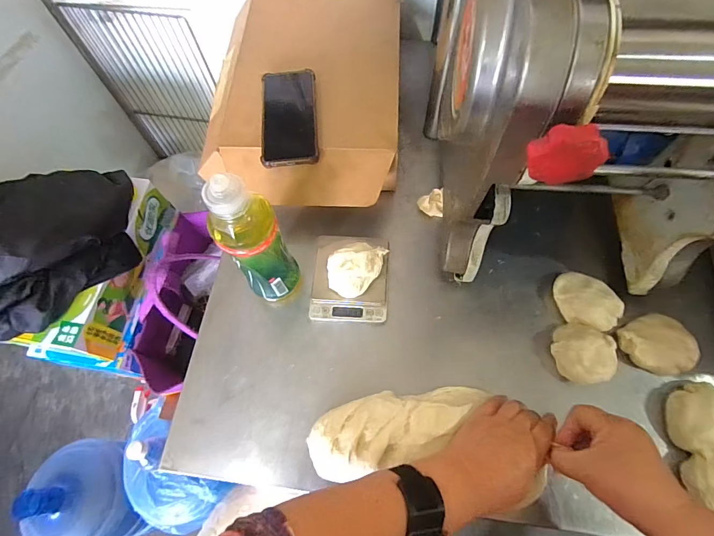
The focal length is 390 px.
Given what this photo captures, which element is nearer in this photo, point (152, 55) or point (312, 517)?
point (312, 517)

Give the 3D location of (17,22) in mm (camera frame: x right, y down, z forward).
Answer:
(-649, -469, 740)

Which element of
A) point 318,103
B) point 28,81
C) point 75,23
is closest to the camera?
point 318,103

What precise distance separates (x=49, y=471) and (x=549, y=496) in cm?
100.2

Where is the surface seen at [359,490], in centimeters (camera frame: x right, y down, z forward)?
(0.3, 18.9, 32.8)

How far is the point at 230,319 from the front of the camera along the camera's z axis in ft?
1.742

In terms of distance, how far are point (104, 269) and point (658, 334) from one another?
2.836 ft

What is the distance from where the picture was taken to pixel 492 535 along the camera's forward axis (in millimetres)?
1062

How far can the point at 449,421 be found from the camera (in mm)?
416

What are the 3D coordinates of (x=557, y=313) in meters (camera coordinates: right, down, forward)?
(0.267, 0.060, 0.514)

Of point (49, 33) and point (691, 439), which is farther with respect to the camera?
point (49, 33)

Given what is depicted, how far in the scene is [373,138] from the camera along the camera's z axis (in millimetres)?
549

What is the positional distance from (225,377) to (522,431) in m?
0.352

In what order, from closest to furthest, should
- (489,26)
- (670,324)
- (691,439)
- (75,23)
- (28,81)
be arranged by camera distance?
(489,26) → (691,439) → (670,324) → (28,81) → (75,23)

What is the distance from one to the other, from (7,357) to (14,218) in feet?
3.454

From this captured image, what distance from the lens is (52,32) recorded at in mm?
817

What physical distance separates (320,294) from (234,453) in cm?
21.9

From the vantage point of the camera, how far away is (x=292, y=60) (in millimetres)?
591

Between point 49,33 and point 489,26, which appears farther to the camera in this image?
point 49,33

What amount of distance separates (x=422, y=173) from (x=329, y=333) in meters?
0.297

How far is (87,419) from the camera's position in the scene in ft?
4.106

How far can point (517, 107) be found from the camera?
0.816ft

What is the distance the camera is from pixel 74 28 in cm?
84.6
